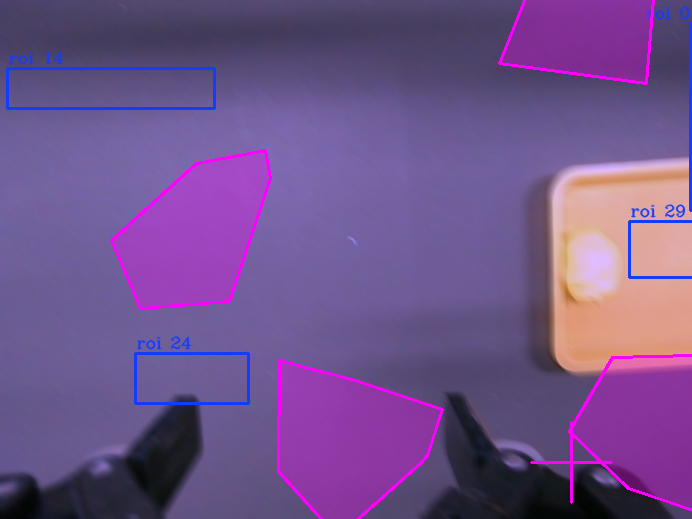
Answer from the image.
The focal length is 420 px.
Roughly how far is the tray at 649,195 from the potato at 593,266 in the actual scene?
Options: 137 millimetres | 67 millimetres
137 millimetres

